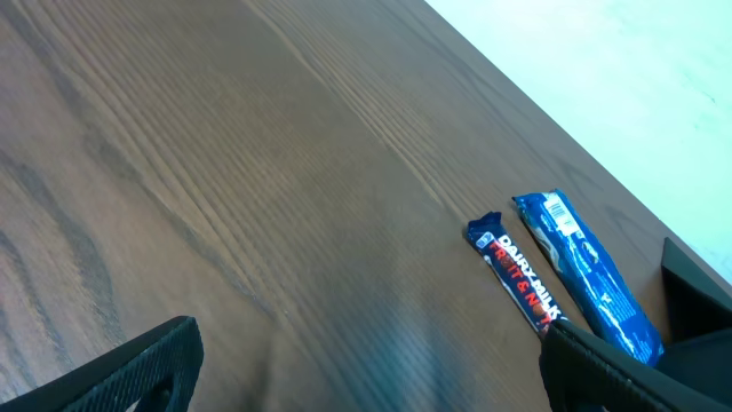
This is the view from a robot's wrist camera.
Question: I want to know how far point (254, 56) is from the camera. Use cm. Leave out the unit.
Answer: 33.8

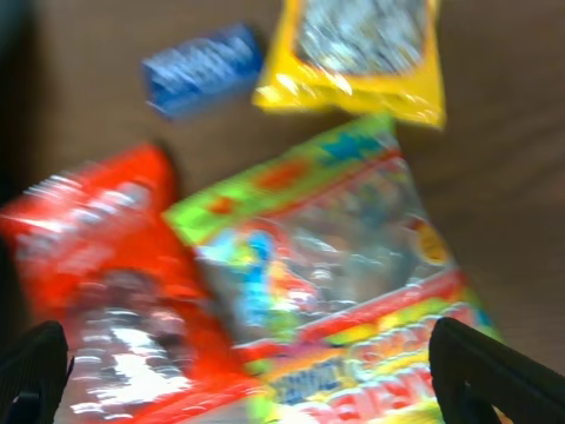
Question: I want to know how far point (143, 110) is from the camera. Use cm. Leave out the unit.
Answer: 26.2

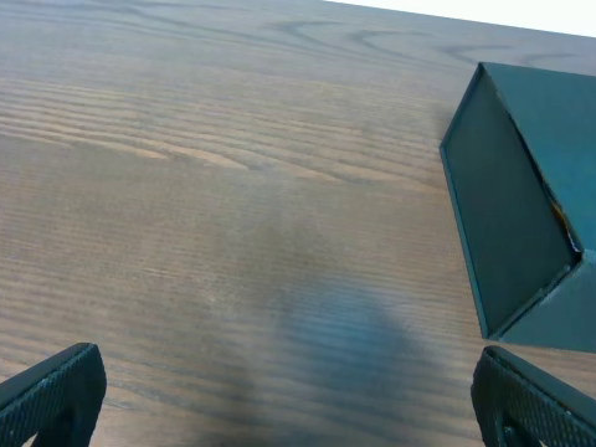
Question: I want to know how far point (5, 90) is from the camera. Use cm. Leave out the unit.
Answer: 34.5

